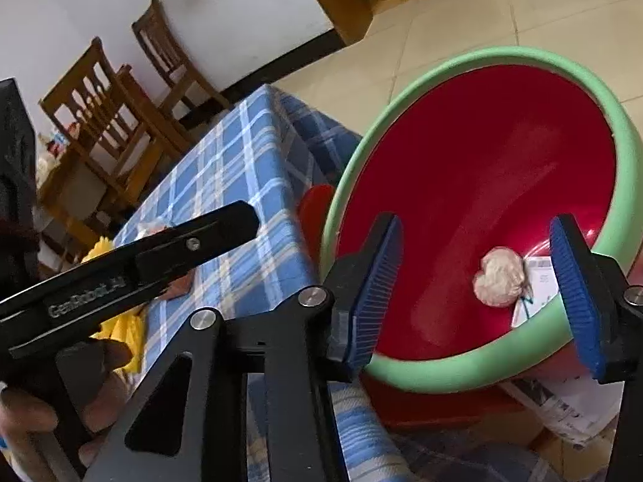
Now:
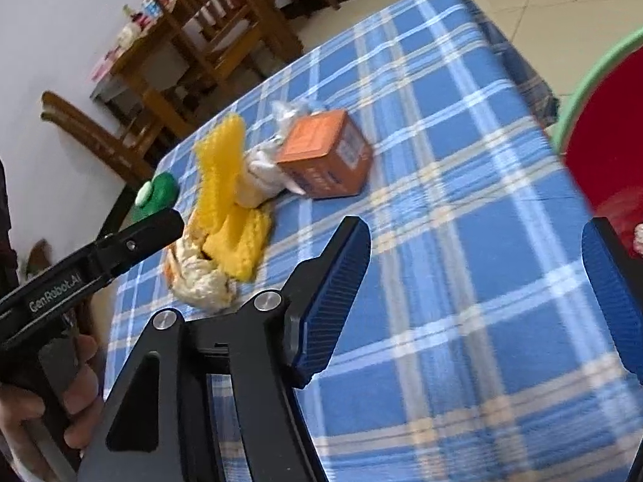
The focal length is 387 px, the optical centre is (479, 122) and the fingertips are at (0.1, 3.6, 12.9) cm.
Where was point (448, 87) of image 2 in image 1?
[243, 192]
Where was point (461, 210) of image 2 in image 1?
[237, 296]
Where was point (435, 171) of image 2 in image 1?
[227, 266]
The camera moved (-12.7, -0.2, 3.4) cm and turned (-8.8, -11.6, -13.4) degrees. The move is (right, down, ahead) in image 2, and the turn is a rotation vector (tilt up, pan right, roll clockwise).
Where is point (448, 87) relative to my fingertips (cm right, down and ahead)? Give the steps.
Same point in image 1: (243, 192)
Lens distortion: too large to triangulate
Depth ≈ 30.1 cm
Right of the camera = (x - centre x) · depth / focal length = (448 - 479) · 30.1 / 387 = -2.4 cm
Down from the camera = (y - centre y) · depth / focal length = (87 - 122) · 30.1 / 387 = -2.7 cm
Offset = (right, down, depth) - fingertips = (-2.4, -2.7, 30.1) - (0.1, 3.6, 12.9) = (-2.5, -6.3, 17.2) cm
Is that point where the fingertips would close? no
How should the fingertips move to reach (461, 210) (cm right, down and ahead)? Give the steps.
Same point in image 1: (237, 296)
Lens distortion: too large to triangulate
Depth ≈ 21.5 cm
Right of the camera = (x - centre x) · depth / focal length = (461 - 479) · 21.5 / 387 = -1.0 cm
Down from the camera = (y - centre y) · depth / focal length = (210 - 122) · 21.5 / 387 = 4.9 cm
Offset = (right, down, depth) - fingertips = (-1.0, 4.9, 21.5) - (0.1, 3.6, 12.9) = (-1.1, 1.3, 8.6) cm
Is that point where the fingertips would close? no
